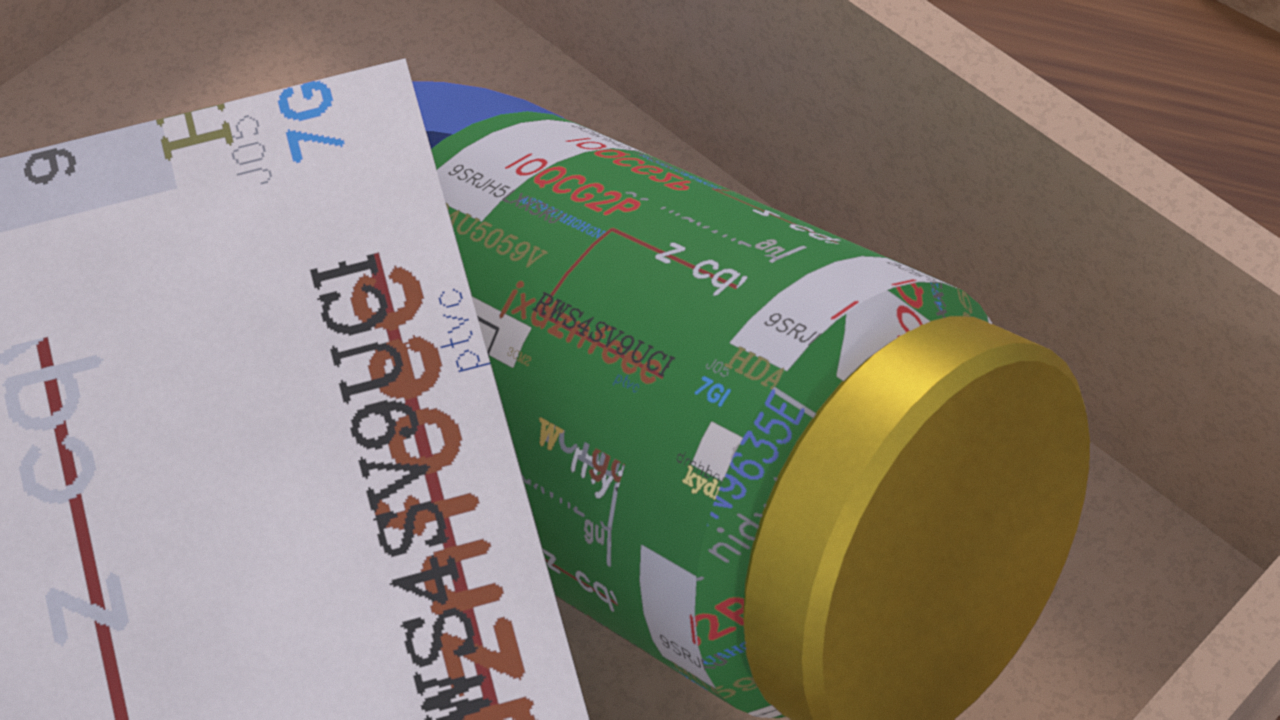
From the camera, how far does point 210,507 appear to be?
322 millimetres

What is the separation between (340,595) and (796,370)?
0.071 meters

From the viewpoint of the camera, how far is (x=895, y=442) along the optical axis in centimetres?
31.0

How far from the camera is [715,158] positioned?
19.34 inches

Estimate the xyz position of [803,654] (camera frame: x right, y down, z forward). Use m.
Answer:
(0.023, 0.041, 0.315)

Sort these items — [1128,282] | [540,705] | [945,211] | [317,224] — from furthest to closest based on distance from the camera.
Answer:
[945,211] → [1128,282] → [317,224] → [540,705]

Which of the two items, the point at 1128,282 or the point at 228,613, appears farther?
the point at 1128,282

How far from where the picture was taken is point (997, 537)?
1.110 ft

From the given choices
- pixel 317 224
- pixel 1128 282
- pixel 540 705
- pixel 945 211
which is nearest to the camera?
pixel 540 705

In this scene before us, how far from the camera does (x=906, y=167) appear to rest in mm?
443

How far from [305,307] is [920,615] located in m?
0.101

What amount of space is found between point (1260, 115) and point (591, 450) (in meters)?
0.241

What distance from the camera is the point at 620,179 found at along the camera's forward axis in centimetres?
36.1

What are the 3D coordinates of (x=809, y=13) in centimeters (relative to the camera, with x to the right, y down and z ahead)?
(3.3, -6.6, 43.5)

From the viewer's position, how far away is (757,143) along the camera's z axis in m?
0.476

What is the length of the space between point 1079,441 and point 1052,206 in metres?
0.084

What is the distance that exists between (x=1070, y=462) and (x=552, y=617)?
0.085 m

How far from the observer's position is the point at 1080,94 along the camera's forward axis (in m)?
0.512

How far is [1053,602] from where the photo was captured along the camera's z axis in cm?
43.5

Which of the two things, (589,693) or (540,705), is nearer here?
(540,705)

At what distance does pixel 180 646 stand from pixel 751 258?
0.100 metres

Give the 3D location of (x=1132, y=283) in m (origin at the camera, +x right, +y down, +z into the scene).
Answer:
(0.090, -0.014, 0.415)

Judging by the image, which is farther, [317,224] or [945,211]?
[945,211]
